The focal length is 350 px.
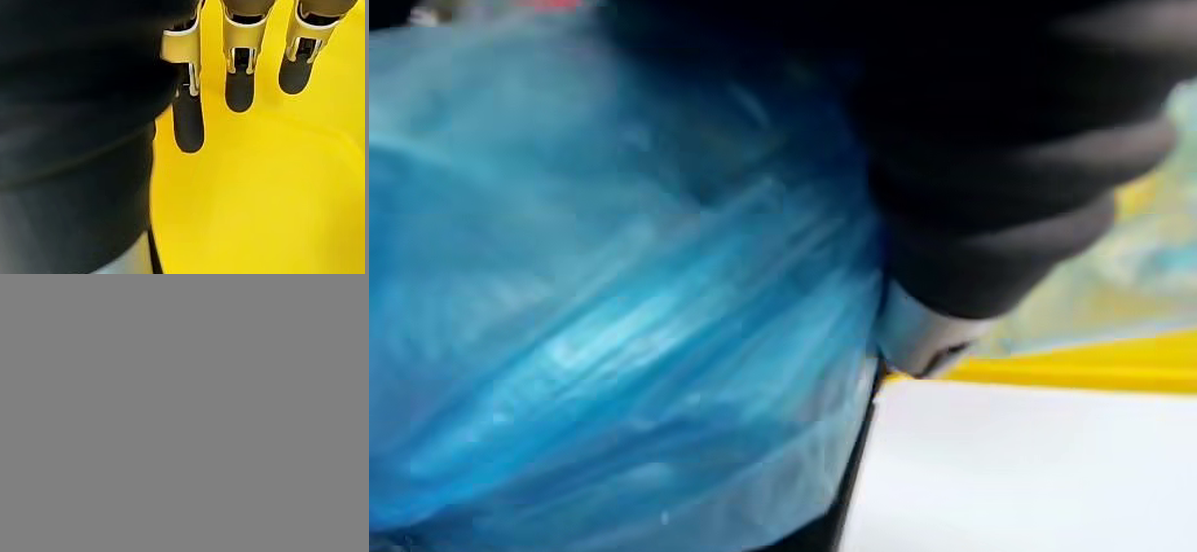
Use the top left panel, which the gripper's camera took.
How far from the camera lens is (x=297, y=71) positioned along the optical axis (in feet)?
0.519

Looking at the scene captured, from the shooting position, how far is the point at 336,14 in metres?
0.114

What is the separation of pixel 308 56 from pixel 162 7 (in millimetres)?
111

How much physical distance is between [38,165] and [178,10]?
3.2cm

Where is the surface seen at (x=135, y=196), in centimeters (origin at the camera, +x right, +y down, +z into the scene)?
(-0.8, 1.1, 6.6)

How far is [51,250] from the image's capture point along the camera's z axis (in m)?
0.061

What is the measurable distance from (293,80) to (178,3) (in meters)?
0.121

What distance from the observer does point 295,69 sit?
0.157 meters

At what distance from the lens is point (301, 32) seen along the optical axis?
13.3cm

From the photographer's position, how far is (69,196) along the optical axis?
5.7cm

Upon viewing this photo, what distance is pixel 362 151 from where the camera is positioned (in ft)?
0.751

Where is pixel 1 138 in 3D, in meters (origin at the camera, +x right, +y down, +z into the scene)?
(-0.024, 0.000, 0.051)

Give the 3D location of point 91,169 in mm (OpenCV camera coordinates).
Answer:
(-14, 5, 57)

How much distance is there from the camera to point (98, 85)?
53 mm

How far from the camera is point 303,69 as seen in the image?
0.158m

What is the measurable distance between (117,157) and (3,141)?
1.6cm

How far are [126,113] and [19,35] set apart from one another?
18 millimetres

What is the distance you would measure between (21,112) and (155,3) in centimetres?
2.4
